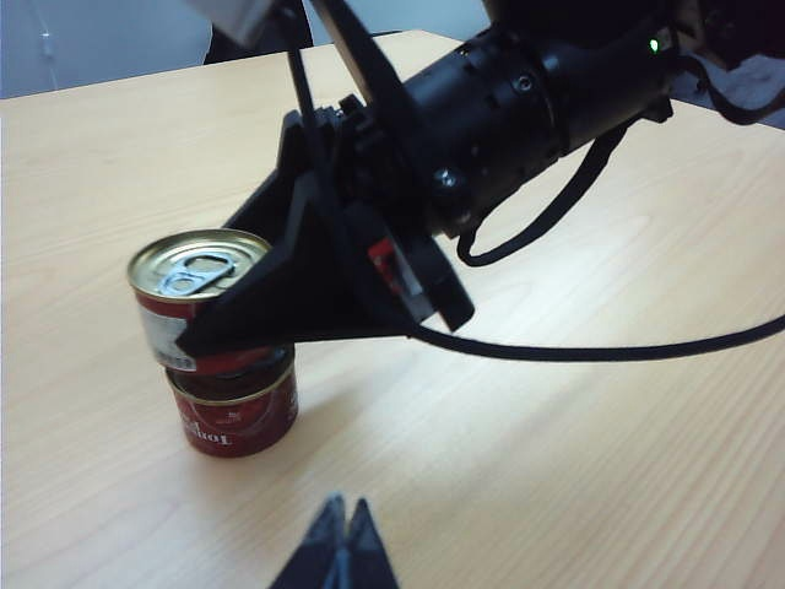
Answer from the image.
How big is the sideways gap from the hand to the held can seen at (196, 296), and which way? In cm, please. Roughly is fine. 7 centimeters to the left.
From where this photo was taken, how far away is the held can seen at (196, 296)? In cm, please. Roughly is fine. 20 centimeters.
